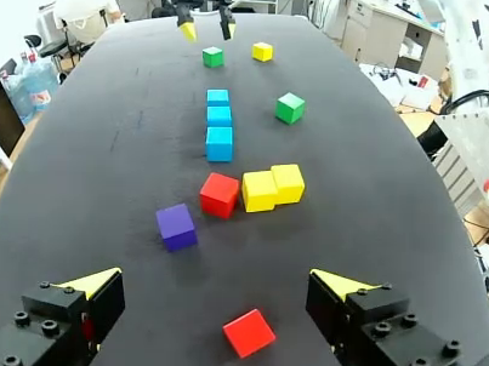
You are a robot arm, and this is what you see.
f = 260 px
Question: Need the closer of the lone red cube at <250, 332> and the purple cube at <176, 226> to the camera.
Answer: The lone red cube

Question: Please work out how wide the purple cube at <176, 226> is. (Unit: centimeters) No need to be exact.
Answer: Roughly 3 cm

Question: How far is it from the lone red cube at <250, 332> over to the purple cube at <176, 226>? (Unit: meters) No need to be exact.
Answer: Roughly 0.11 m

